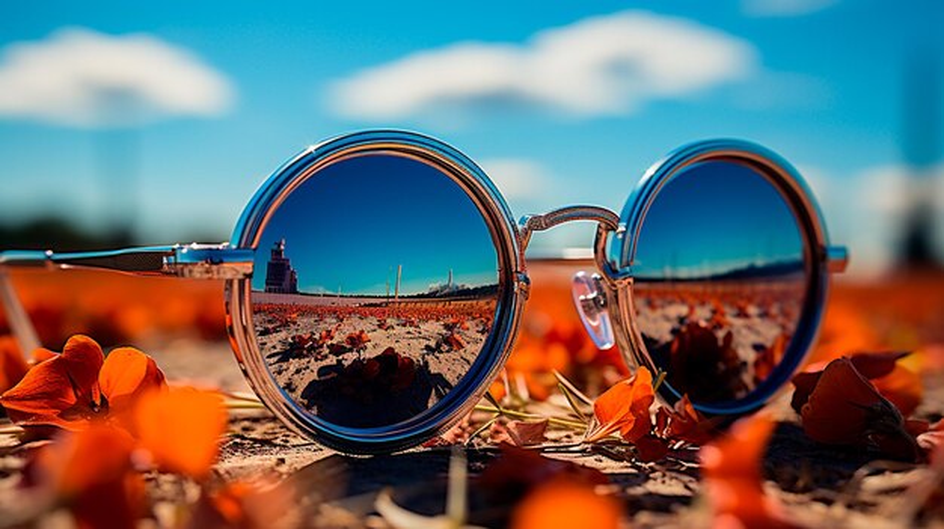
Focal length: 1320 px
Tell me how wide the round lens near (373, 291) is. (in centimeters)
Approx. 4.7 cm.
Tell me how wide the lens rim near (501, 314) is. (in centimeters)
Approx. 5.5 cm.
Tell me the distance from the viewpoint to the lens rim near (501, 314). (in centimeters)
Approx. 23.6 cm.
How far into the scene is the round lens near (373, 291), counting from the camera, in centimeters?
Approx. 22.4 cm.
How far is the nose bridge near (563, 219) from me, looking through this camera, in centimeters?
Approx. 24.3 cm.
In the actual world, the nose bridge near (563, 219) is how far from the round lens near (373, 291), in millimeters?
Approx. 41 mm.
